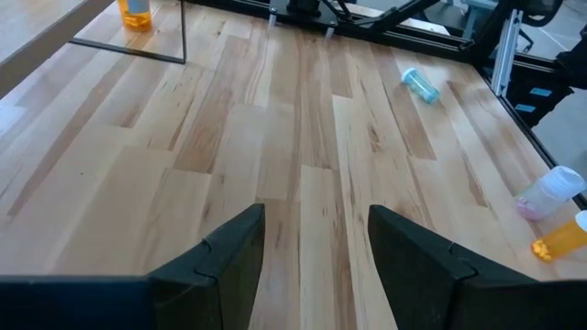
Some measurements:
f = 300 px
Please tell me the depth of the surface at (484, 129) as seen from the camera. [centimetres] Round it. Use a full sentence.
The surface at (484, 129) has a depth from the camera of 45 cm.

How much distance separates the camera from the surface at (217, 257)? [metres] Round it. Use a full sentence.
The camera sees the surface at (217, 257) at a depth of 0.07 m.

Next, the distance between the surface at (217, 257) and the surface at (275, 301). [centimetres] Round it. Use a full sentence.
The segment joining the surface at (217, 257) and the surface at (275, 301) has a length of 18 cm.

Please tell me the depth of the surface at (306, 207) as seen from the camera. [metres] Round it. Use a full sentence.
Looking through the camera, the surface at (306, 207) is about 0.29 m away.

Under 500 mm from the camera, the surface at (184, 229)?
Yes

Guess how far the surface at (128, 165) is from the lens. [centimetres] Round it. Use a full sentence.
The surface at (128, 165) has a depth from the camera of 28 cm.

